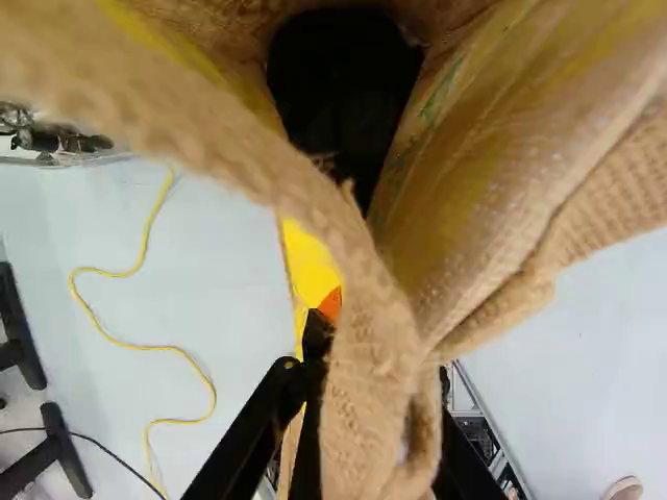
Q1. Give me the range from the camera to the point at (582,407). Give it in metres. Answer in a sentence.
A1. From the viewpoint of this photo, the point at (582,407) is 0.866 metres away.

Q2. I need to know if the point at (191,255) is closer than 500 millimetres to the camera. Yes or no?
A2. no

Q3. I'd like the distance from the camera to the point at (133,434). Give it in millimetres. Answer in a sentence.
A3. Relative to the camera, the point at (133,434) sits at a depth of 1107 millimetres.

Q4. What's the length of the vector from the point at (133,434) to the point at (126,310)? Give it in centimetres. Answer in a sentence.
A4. distance from the point at (133,434) to the point at (126,310) is roughly 62.1 centimetres

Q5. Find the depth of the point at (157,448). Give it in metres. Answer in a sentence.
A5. Seen from the camera, the point at (157,448) lies at a depth of 1.112 metres.

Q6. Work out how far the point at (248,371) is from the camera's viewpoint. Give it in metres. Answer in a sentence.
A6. The point at (248,371) has a depth from the camera of 0.967 metres.

